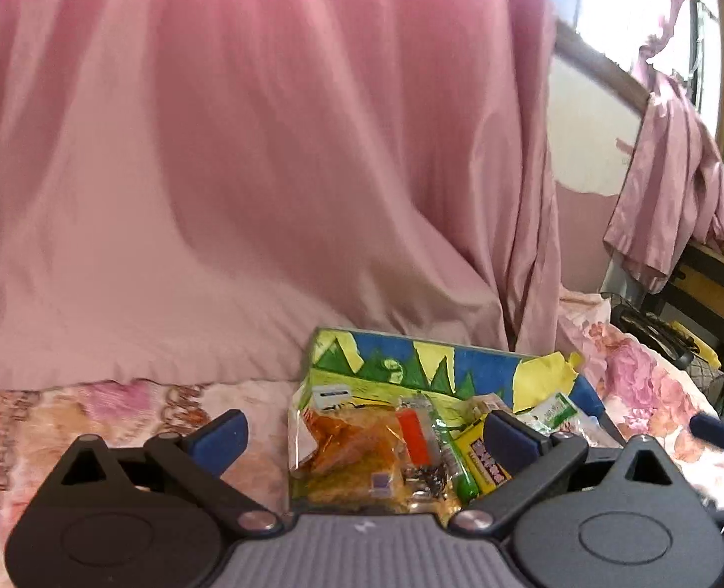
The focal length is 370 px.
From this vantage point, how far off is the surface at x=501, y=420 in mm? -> 119 mm
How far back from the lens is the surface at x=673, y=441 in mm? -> 328 mm
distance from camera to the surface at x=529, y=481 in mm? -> 68 mm
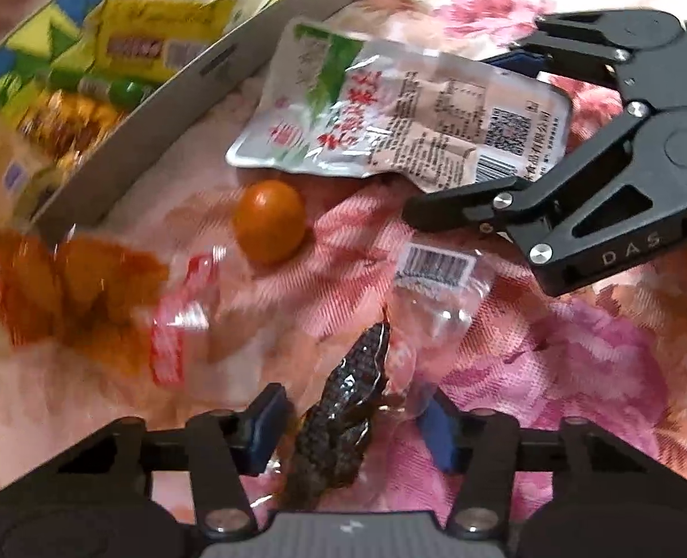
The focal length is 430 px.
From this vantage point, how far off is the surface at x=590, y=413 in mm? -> 147 mm
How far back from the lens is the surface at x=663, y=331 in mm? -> 158 mm
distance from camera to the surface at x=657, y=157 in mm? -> 100 mm
